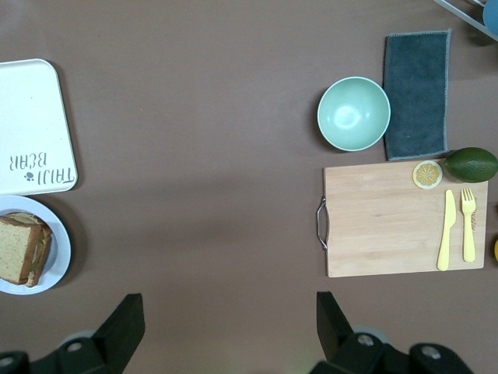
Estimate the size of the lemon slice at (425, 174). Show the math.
True size ≈ 5.9 cm
Opposite edges: (412, 174), (442, 174)
Size in the image = 442 − 412 = 30 px
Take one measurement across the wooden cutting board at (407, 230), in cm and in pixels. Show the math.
True size ≈ 23.7 cm
Opposite edges: (404, 161), (409, 272)
Size in the image = √((409 − 404)² + (272 − 161)²) = 111 px
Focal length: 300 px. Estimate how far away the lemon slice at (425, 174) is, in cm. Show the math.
Distance = focal length × true size ÷ size in the image = 300 × 5.9 ÷ 30 = 59.0 cm
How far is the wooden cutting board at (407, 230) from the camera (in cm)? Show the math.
Distance = focal length × true size ÷ size in the image = 300 × 23.7 ÷ 111 = 64.1 cm
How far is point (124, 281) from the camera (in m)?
0.671
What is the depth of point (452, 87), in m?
0.584
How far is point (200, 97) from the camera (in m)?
0.600
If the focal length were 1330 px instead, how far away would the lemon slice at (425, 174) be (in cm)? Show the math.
Distance = focal length × true size ÷ size in the image = 1330 × 5.9 ÷ 30 = 261.6 cm
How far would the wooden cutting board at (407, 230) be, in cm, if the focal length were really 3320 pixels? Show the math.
Distance = focal length × true size ÷ size in the image = 3320 × 23.7 ÷ 111 = 708.9 cm
